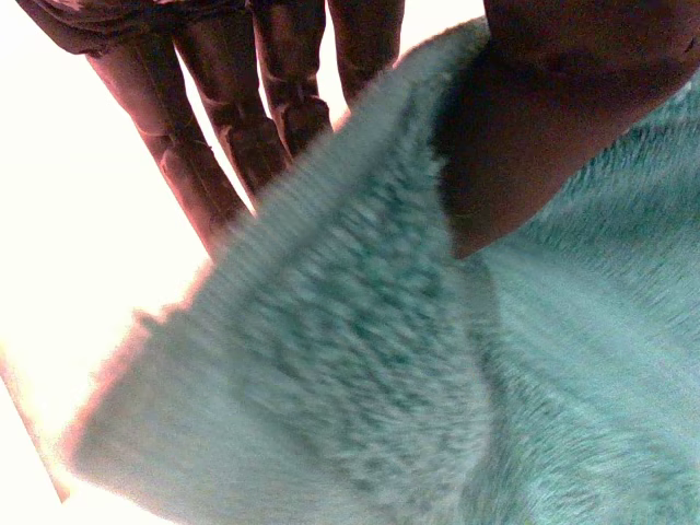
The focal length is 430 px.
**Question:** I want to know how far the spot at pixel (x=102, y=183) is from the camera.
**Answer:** Roughly 60.0 centimetres from the viewpoint.

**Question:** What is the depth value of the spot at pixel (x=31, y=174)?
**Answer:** Its depth is about 57.7 centimetres.

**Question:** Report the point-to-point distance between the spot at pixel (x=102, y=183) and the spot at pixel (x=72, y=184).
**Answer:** Straight line: 3.7 centimetres.

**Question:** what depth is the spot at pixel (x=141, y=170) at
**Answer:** About 61.1 centimetres from the camera.

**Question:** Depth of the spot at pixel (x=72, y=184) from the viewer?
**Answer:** I'd estimate 59.1 centimetres.

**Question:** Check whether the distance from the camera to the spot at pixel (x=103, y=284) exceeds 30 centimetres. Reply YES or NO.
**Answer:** YES.

